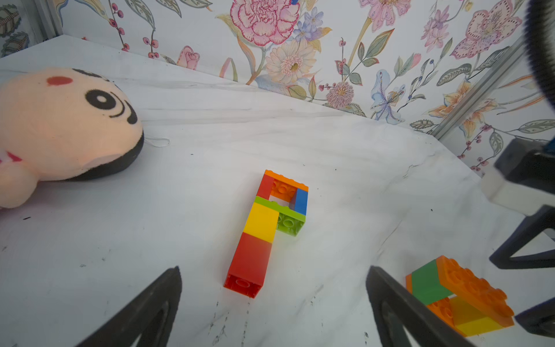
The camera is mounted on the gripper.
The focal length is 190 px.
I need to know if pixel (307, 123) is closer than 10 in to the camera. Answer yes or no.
no
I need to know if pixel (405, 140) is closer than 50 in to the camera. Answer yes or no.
yes
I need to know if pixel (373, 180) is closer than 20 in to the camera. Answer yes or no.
yes
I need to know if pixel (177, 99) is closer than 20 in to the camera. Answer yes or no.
yes
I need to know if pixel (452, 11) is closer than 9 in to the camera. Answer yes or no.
no
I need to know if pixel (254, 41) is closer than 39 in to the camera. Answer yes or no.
yes
